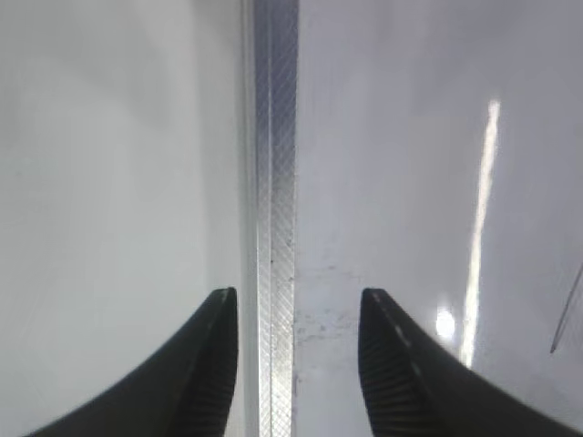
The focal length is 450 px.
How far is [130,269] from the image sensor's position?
0.524 ft

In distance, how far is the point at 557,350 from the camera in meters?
0.247

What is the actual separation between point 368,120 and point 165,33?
74 millimetres

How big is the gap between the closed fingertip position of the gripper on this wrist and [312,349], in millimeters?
76

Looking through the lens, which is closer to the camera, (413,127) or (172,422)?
(172,422)

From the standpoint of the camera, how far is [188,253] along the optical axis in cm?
16.5

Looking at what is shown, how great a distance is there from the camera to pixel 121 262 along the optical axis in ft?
0.518

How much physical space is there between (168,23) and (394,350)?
0.369 ft

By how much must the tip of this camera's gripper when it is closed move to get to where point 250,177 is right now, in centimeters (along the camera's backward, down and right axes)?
(-4.0, -4.5, -1.7)

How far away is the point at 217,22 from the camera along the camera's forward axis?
5.56 inches

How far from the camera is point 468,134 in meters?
0.179

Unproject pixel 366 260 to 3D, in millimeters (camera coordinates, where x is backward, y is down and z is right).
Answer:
(-184, 24, 31)

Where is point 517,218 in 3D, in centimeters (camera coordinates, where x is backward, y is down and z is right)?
(-20.4, 0.7, 10.2)

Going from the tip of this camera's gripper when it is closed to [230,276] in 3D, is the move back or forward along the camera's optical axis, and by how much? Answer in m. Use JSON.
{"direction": "forward", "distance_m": 0.054}

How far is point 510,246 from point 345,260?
0.084 m

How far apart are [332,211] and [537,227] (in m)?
0.107

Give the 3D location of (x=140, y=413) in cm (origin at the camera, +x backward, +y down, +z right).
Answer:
(-6.5, 3.0, -2.2)

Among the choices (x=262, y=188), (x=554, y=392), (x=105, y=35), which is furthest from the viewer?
(x=554, y=392)

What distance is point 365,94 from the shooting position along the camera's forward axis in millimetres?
159

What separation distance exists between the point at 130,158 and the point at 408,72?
10.1cm

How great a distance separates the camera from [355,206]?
17.4 cm

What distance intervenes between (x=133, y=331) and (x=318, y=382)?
0.272 ft

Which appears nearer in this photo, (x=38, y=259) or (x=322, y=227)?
(x=38, y=259)

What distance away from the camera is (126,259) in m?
0.158

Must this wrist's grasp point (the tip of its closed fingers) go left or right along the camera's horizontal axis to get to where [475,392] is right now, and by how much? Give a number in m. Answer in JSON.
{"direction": "right", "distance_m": 0.027}

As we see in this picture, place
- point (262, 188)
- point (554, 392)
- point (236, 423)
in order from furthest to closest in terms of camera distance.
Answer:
1. point (554, 392)
2. point (236, 423)
3. point (262, 188)

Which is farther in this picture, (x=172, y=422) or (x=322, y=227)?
(x=322, y=227)
